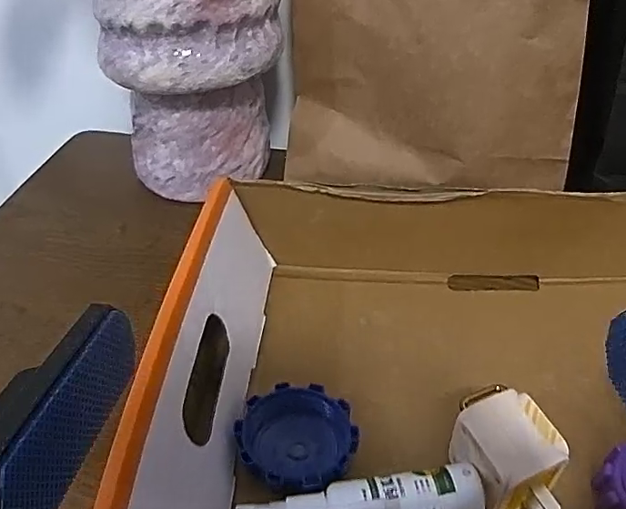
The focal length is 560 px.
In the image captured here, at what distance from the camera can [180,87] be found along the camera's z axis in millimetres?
326

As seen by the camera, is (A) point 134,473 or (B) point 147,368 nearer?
(A) point 134,473

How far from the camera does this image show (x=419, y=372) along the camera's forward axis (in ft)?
0.935

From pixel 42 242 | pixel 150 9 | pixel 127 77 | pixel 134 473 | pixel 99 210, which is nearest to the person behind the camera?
pixel 134 473

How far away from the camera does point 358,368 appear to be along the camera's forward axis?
11.33 inches

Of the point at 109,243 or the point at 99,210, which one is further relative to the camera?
the point at 99,210

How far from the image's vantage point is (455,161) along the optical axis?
1.200 feet

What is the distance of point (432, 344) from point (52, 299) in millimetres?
227

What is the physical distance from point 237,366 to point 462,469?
0.115 m

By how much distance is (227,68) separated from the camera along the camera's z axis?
0.326 m

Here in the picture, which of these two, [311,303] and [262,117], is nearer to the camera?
[311,303]

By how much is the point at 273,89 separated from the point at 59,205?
0.190 metres

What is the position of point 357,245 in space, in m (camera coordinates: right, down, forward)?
(0.025, -0.005, 0.325)

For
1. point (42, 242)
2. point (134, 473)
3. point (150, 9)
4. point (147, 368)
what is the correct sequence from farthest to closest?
1. point (42, 242)
2. point (150, 9)
3. point (147, 368)
4. point (134, 473)

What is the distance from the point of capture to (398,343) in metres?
0.300

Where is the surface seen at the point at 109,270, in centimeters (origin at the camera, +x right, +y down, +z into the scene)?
(-13.1, 1.4, 34.6)

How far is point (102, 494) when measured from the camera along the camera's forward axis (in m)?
0.159

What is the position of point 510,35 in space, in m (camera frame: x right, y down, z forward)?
(0.123, -0.134, 0.314)

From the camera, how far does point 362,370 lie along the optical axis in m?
0.287

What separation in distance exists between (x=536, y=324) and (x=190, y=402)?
0.198 m

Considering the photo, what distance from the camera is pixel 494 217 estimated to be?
0.998 ft

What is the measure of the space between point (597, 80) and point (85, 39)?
1.400 ft

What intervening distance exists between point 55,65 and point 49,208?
0.572 feet
